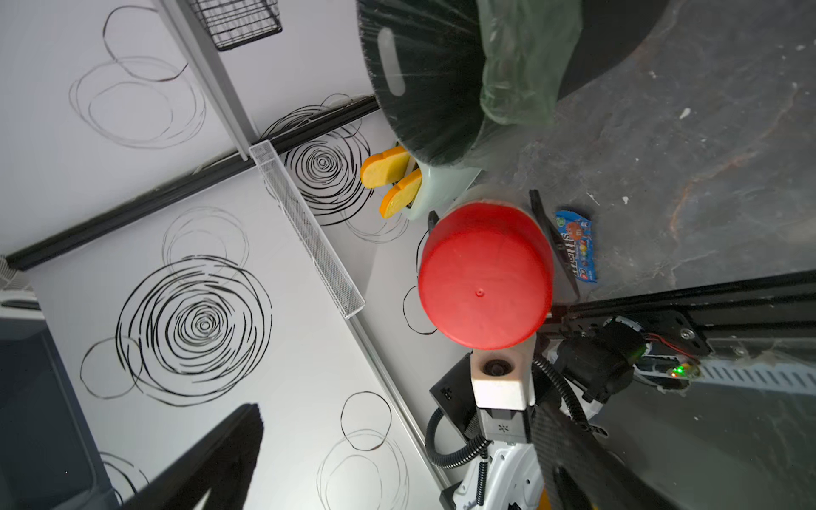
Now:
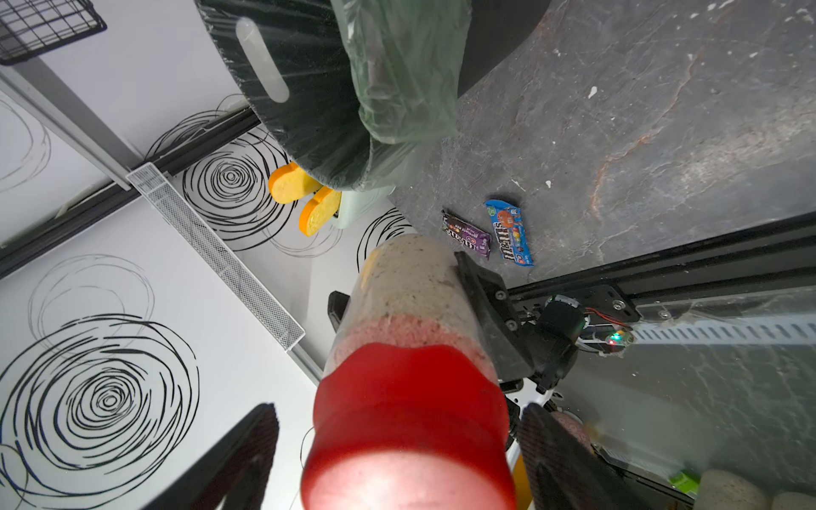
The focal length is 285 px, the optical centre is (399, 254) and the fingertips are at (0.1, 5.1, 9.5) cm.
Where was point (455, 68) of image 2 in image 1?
[560, 74]
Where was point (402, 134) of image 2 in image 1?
[512, 118]
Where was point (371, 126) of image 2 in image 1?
[489, 108]
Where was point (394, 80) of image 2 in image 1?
[515, 76]
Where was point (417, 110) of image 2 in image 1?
[526, 101]
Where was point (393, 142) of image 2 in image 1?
[504, 122]
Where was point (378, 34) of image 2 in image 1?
[511, 40]
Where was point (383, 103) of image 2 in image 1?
[503, 92]
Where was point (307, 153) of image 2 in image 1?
[412, 138]
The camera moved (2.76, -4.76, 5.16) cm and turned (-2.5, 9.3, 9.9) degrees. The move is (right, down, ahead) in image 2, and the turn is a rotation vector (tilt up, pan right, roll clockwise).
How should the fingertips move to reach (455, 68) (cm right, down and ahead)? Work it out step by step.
Same point in image 1: (560, 74)
Lens distortion: small, but non-square pixels can throw off triangulation
Estimated depth: about 16.9 cm
Right of the camera: about 3.3 cm
Down from the camera: about -10.3 cm
Offset = (right, down, depth) - fingertips = (3.3, -10.3, 16.9) - (0.1, 5.1, 9.5) = (3.2, -15.4, 7.4) cm
Is that point where the fingertips would close? no
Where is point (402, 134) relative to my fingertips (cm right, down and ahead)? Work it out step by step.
Same point in image 1: (512, 118)
Lens distortion: small, but non-square pixels can throw off triangulation
Estimated depth: about 15.4 cm
Right of the camera: about 0.1 cm
Down from the camera: about -6.0 cm
Offset = (right, down, depth) - fingertips = (0.1, -6.0, 15.4) - (0.1, 5.1, 9.5) = (0.0, -11.1, 5.9) cm
Is that point where the fingertips would close? no
